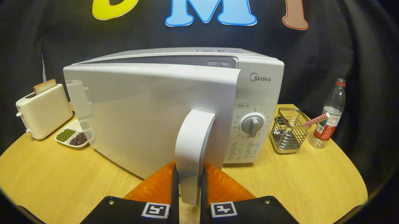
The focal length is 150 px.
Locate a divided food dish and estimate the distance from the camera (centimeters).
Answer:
[73,132], 37.2 centimeters

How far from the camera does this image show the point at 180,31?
1.670 ft

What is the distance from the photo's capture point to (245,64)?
186 mm

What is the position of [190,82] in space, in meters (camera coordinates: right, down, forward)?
(-0.007, -0.025, 0.111)

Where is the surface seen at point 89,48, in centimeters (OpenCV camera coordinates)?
(-51.5, -33.7, 52.8)

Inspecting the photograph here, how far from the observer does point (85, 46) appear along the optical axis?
519 mm

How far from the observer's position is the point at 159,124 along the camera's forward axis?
0.474 feet

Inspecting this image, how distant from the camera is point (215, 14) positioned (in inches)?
18.09

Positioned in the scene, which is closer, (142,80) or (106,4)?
(142,80)

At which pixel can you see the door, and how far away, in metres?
(149, 116), 0.145 metres

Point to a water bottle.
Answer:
(332, 117)

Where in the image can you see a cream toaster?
(43, 110)

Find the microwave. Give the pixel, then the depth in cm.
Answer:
(256, 83), 19.9 cm

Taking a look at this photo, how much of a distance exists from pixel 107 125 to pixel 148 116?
98 mm

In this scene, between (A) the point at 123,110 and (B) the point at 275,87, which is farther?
(B) the point at 275,87

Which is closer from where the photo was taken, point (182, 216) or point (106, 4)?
point (182, 216)

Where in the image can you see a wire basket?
(287, 132)

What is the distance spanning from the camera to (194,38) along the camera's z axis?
1.709 ft

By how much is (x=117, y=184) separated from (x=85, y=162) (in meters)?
0.123

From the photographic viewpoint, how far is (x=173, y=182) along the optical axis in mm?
103

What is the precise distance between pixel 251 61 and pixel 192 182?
176mm

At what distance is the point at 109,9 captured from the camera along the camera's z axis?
0.438 m

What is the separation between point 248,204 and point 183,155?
0.062m
